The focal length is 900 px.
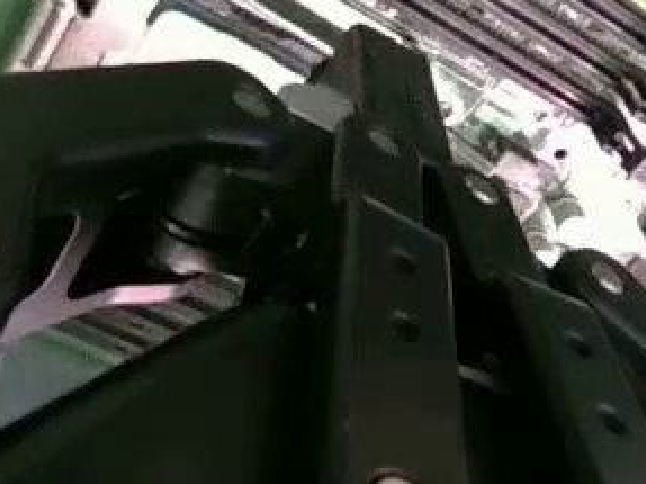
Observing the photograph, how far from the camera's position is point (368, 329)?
0.272ft

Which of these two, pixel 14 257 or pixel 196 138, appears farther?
pixel 196 138

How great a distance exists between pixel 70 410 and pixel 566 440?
0.143ft

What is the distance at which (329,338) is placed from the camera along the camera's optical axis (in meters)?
0.08

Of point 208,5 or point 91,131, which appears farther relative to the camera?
point 208,5

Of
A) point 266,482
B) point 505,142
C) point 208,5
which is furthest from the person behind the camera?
point 505,142

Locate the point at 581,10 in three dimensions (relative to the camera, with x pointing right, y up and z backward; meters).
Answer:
(0.055, 0.049, -0.185)

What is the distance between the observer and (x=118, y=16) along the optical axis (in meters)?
0.18

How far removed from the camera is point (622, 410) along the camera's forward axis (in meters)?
0.09

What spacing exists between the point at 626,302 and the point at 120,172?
0.07 m

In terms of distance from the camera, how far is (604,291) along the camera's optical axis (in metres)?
0.12

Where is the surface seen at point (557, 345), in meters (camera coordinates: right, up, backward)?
(0.024, -0.010, -0.094)

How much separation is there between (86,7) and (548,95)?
0.10m

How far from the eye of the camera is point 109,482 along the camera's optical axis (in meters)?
0.07

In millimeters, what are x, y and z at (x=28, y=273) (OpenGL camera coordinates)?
(-26, -3, -78)

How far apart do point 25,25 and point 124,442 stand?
0.14 meters

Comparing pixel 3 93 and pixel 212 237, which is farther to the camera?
pixel 212 237

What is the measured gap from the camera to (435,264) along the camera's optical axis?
0.10m

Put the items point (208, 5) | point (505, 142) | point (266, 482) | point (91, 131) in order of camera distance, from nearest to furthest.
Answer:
point (266, 482)
point (91, 131)
point (208, 5)
point (505, 142)

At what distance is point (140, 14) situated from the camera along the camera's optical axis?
0.18m

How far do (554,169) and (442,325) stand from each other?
138 millimetres

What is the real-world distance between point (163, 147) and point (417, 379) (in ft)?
0.13

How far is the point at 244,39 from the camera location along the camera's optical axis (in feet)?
0.61
